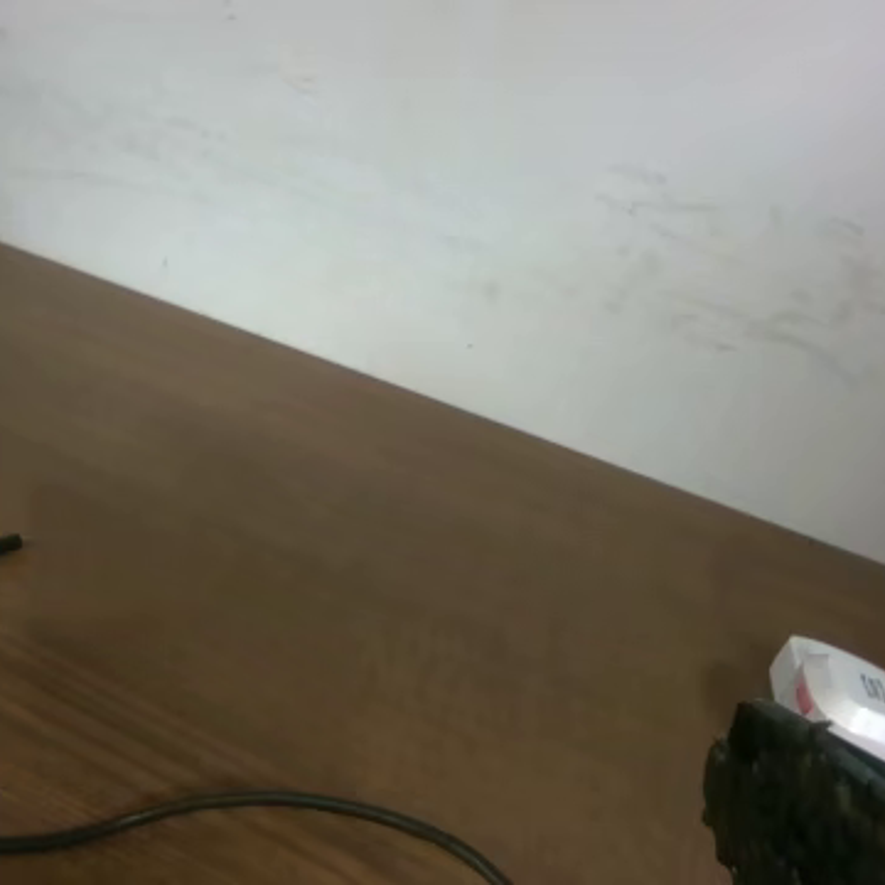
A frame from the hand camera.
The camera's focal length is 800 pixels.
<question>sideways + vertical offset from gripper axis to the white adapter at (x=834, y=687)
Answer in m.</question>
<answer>0.203 m right, 0.162 m down</answer>
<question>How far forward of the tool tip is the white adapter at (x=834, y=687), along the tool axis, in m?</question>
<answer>around 0.190 m</answer>
